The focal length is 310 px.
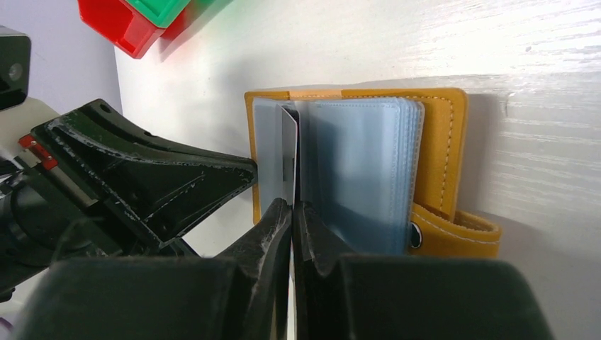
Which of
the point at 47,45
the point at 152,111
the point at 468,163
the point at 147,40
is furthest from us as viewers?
the point at 47,45

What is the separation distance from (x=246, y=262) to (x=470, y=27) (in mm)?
107

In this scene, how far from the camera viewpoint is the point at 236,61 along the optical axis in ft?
0.774

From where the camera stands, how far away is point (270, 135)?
0.187m

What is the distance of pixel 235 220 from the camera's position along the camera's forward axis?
283 mm

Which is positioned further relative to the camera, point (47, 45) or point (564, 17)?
point (47, 45)

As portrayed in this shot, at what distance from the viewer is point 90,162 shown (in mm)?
179

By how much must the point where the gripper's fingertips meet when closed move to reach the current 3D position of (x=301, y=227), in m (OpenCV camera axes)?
(0.004, 0.003, -0.041)

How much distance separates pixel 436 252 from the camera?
109 millimetres

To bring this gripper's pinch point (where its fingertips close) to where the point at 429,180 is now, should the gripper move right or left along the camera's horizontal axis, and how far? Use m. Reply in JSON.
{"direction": "right", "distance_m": 0.051}

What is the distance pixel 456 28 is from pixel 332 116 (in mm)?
57

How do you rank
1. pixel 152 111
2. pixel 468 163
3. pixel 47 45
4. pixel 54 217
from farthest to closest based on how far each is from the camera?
pixel 47 45 → pixel 152 111 → pixel 54 217 → pixel 468 163

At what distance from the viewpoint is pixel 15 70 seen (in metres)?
0.172

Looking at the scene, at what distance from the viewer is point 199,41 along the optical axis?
28.4cm

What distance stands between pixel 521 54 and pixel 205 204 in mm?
190

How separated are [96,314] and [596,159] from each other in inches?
4.67

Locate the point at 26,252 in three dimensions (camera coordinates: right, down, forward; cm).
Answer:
(-17.5, 5.4, 19.5)

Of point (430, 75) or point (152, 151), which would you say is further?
point (152, 151)

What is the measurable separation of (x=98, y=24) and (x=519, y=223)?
1.375 ft

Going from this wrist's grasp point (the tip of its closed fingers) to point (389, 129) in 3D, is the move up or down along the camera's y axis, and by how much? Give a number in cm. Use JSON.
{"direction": "up", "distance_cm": 3.3}

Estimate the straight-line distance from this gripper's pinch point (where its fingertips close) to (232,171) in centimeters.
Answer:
7.9

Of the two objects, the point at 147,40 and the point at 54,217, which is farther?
the point at 147,40

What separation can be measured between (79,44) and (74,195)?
60.6 cm

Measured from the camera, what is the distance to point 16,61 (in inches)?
6.73

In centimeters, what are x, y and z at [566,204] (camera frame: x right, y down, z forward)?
(8.1, 1.1, 9.2)

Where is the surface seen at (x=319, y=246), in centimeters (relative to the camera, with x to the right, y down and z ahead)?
(0.6, 2.2, 8.5)

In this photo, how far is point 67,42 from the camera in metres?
0.608
